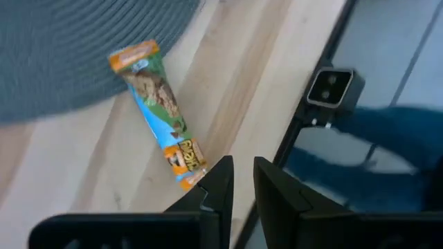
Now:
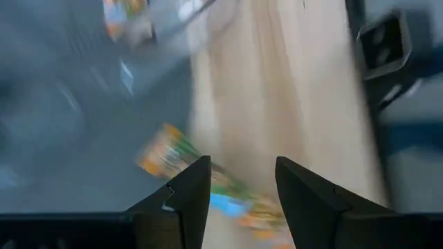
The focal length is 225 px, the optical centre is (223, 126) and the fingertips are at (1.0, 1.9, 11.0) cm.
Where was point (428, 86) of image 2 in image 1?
[332, 131]
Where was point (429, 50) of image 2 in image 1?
[352, 106]
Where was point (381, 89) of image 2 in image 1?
[309, 115]
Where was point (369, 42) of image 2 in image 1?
[324, 80]
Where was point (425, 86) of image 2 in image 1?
[331, 129]
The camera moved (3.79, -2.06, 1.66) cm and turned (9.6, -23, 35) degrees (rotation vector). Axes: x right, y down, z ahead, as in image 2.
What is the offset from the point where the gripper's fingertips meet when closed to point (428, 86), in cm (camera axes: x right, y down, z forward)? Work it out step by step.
Same point in image 1: (332, 131)
Lens distortion: small, but the shift is too small to rely on once the turn is undone
Depth ≈ 18.1 cm
Right of the camera ≈ 16.8 cm
Down from the camera ≈ -3.3 cm
Offset = (right, down, depth) - fingertips = (16.8, -3.3, 18.1) - (1.0, 1.9, 11.0) = (15.8, -5.2, 7.1) cm
Between the fingers? no
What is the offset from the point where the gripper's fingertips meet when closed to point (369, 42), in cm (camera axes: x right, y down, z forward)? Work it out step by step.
Same point in image 1: (324, 80)
Lens distortion: small
With the camera's turn undone = (324, 80) rotated by (-9.6, 23, -35) degrees = (398, 18)
Parallax in x = 398 - 369 = 29 px
Pixels from centre = 398 - 223 = 175 px
Depth = (focal length · move right - pixels from centre · move ahead) / parallax = (225 · 3.79 - 175 · 1.66) / 29 = (852.75 - 290.5) / 29 = 562.25 / 29 = 19.4 cm
Right of the camera ≈ 12.8 cm
Down from the camera ≈ -7.4 cm
Offset = (right, down, depth) - fingertips = (12.8, -7.4, 19.4) - (1.0, 1.9, 11.0) = (11.8, -9.3, 8.4) cm
Between the fingers? no
